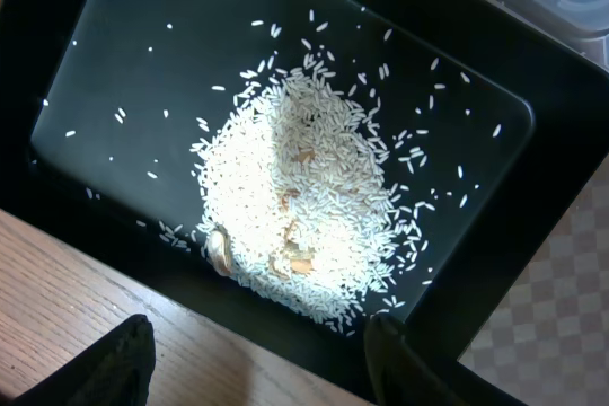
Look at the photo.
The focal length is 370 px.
how far is the hand from the black tray at pixel (550, 100) at the finger tips
Reply in plain English. The black tray at pixel (550, 100) sits 195 mm from the gripper's fingertips.
